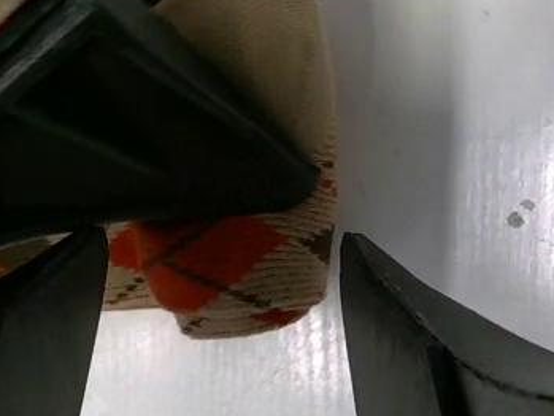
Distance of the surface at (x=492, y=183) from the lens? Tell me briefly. Along the camera's viewing axis, the surface at (x=492, y=183) is 6.7 inches out.
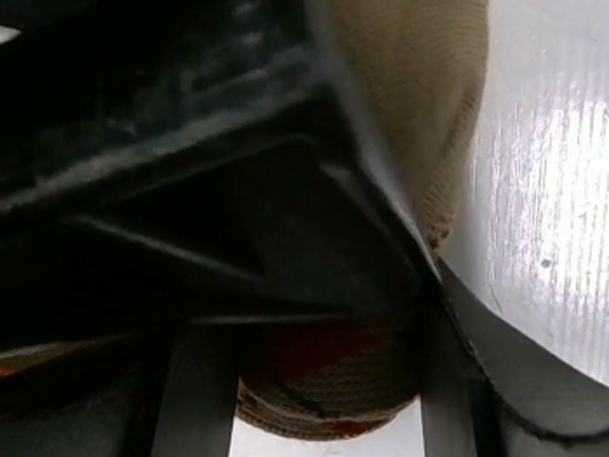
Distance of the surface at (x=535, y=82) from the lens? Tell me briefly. Along the camera's viewing axis, the surface at (x=535, y=82) is 5.6 inches out.
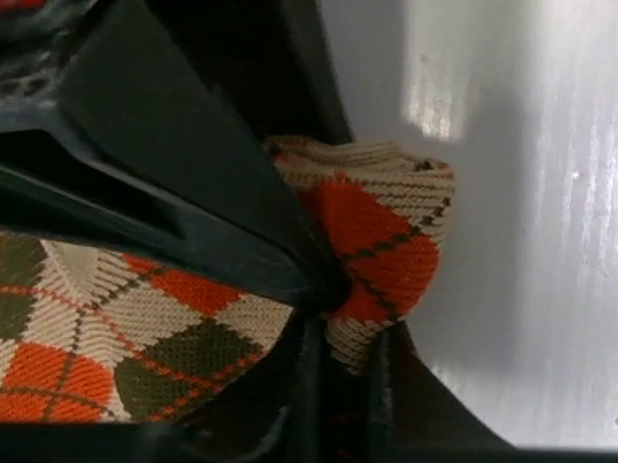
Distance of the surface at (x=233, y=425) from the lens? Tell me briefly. Along the camera's viewing axis, the surface at (x=233, y=425) is 3.1 inches out.
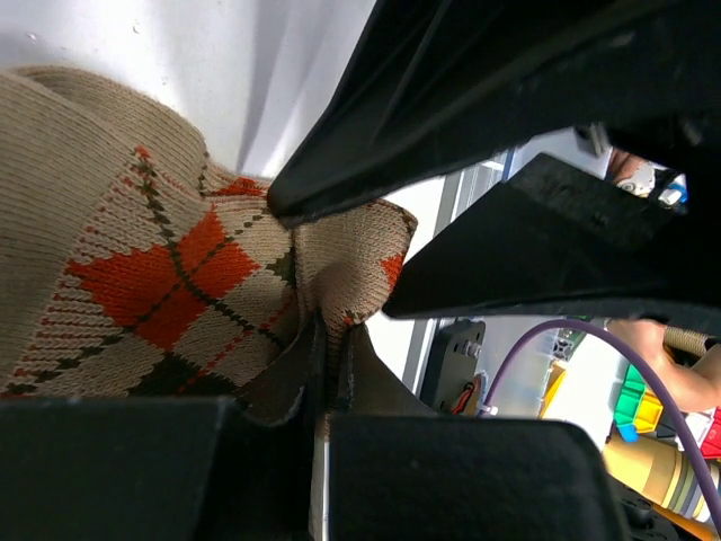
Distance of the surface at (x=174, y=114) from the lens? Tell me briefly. Along the camera's viewing axis, the surface at (x=174, y=114) is 3.5 inches out.
